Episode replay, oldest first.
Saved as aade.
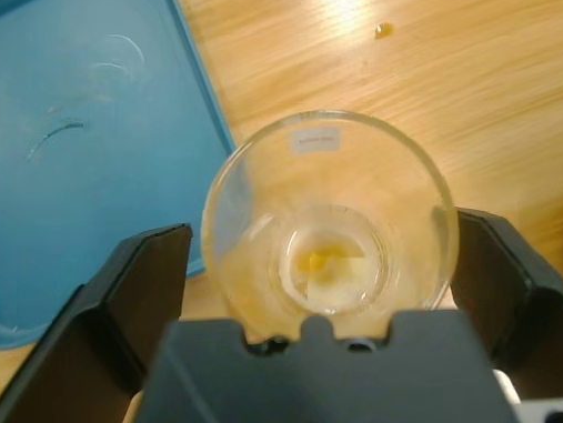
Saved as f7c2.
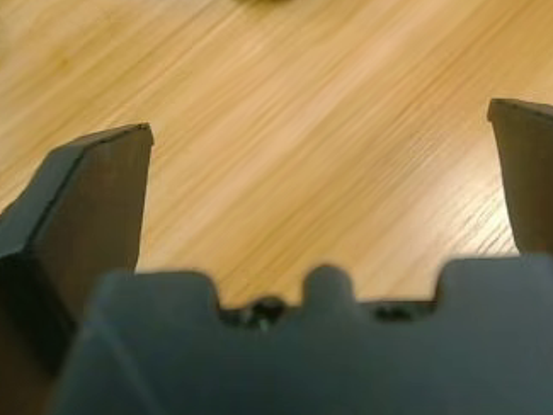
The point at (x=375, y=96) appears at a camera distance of 29.6 centimetres.
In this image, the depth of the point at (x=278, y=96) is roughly 30.1 centimetres.
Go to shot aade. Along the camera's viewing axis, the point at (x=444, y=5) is 20.2 centimetres out.
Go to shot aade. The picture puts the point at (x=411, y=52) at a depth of 19.6 centimetres.
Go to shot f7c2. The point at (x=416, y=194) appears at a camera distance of 27.9 centimetres.
